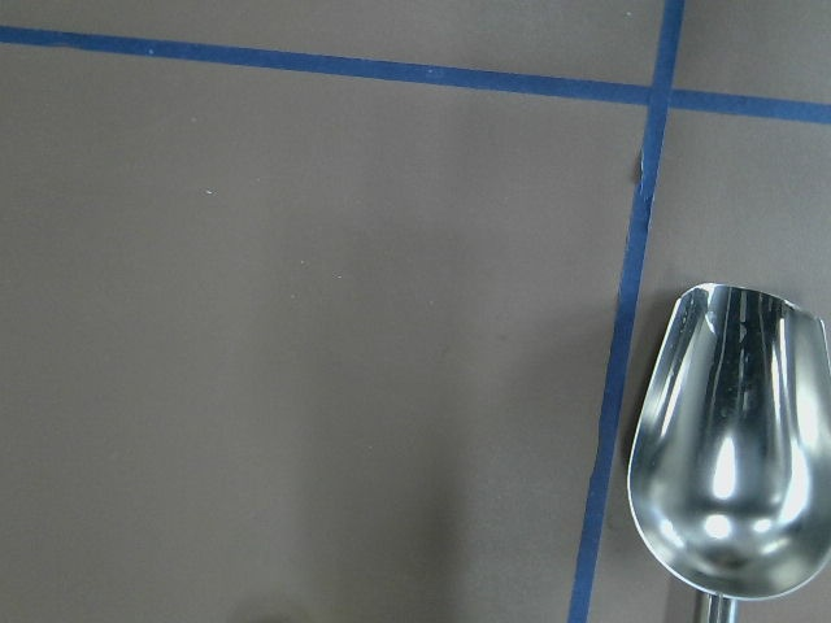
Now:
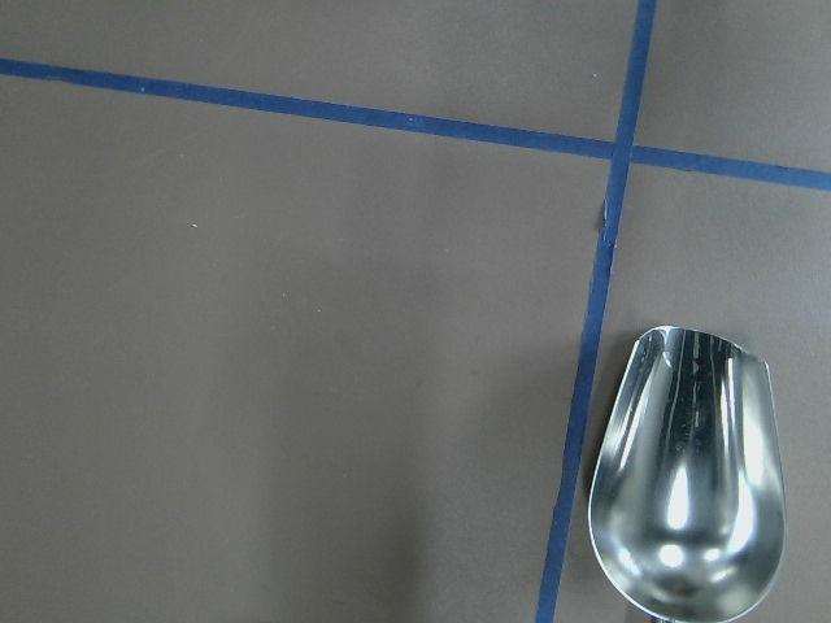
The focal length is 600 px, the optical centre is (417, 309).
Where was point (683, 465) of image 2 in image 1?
[730, 431]
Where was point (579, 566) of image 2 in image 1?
[618, 538]
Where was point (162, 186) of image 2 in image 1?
[175, 152]
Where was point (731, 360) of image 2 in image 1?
[783, 319]
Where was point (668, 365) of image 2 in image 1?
[711, 326]
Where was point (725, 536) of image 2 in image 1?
[776, 506]
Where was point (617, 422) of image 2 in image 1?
[657, 387]
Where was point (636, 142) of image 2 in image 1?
[675, 85]
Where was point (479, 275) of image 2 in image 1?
[507, 235]
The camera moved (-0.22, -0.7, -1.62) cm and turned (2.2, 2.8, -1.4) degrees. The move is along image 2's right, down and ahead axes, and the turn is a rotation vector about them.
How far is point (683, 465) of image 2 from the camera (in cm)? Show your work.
In image 1: (730, 431)
Lens distortion: small
With the camera's turn undone = (730, 431) rotated by (-2.2, -2.8, 1.4) degrees = (693, 459)
Shift in x = 693 - 683 = 10 px
Pixels from centre = 693 - 417 = 276 px
Depth = (focal length * move right - pixels from centre * move ahead) / shift = (600 * (-0.22) - 276 * (-1.62)) / 10 = (-132 - (-447.12)) / 10 = 315.12 / 10 = 31.5 cm
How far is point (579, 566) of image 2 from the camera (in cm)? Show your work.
In image 1: (618, 538)
Lens distortion: small
With the camera's turn undone = (618, 538) rotated by (-2.2, -2.8, 1.4) degrees = (583, 566)
Shift in x = 583 - 579 = 4 px, too small to triangulate
Estimated depth: about 34.1 cm
